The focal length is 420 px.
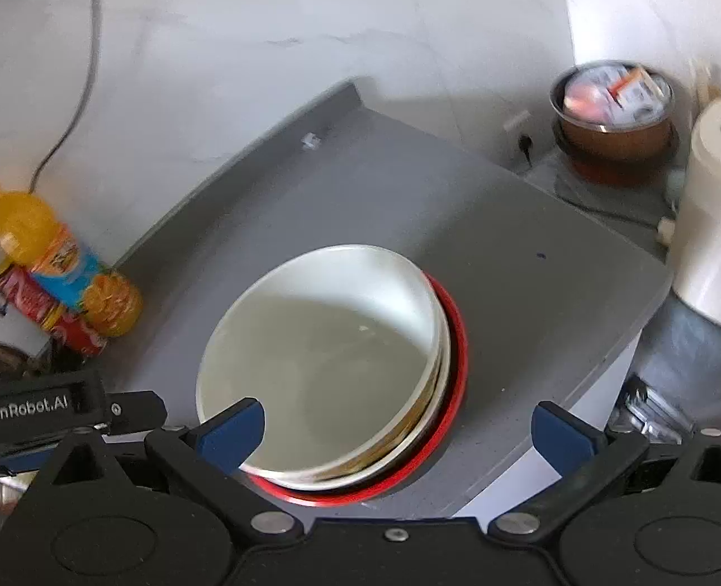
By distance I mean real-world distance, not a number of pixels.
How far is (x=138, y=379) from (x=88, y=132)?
31.8 centimetres

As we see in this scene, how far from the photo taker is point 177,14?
39.7 cm

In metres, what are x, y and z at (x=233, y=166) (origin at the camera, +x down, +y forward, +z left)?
(-0.176, 0.547, 0.180)

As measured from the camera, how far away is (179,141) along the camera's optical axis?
0.499 metres

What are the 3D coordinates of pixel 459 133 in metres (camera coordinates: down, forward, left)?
(-0.304, 0.732, -0.182)

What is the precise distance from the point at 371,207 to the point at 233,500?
39.9 centimetres

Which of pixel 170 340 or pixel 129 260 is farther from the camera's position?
pixel 129 260

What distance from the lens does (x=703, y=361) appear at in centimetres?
42.8

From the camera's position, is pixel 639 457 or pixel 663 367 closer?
pixel 639 457

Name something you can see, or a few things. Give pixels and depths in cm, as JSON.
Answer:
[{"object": "bowls", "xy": [323, 358], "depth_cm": 28.6}, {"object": "copper pot", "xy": [614, 118], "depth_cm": 54.0}, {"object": "red-rimmed plate", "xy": [458, 381], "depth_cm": 20.9}]

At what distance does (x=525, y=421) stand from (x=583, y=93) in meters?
0.625

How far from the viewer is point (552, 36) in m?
0.691

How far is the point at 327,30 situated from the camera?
1.662 feet

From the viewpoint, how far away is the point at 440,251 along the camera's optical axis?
1.198 ft

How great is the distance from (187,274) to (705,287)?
68.0 cm

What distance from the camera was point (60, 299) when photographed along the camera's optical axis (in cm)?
44.1

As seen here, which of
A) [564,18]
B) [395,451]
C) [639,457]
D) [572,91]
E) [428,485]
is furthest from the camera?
[564,18]

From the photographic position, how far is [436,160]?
0.445m
